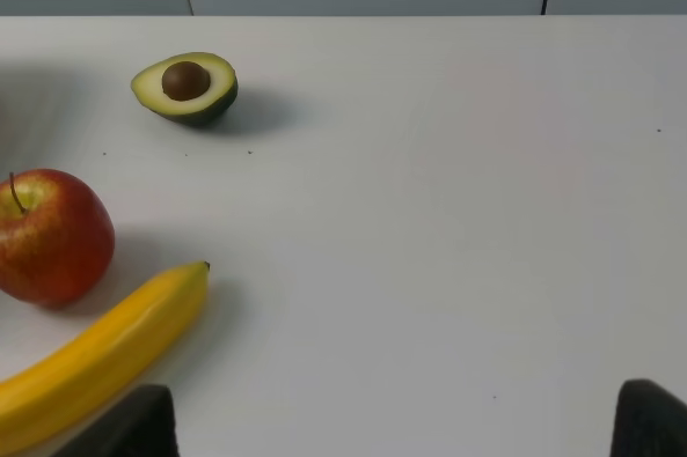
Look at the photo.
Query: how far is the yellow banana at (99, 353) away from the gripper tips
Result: roughly 31.7 centimetres
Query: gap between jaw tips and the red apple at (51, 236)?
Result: That's about 34.8 centimetres.
